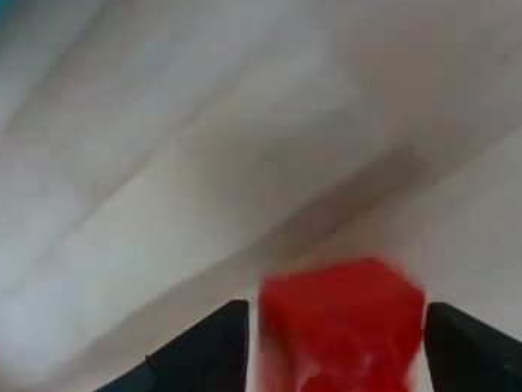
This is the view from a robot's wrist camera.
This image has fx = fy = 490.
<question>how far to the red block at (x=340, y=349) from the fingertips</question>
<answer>1.0 cm.</answer>
